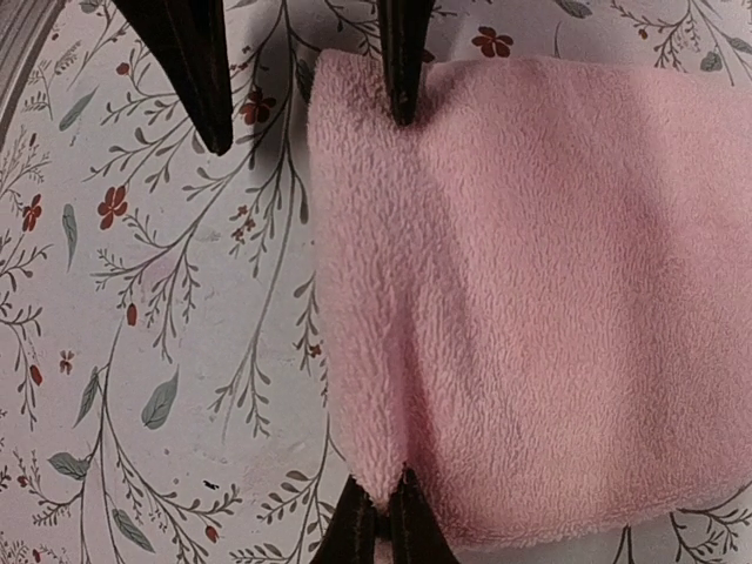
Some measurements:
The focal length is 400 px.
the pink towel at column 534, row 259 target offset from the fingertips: 1.6 inches to the right; 1.9 inches up; 1.3 inches forward
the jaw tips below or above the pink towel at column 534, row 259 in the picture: below
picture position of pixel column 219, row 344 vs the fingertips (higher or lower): higher
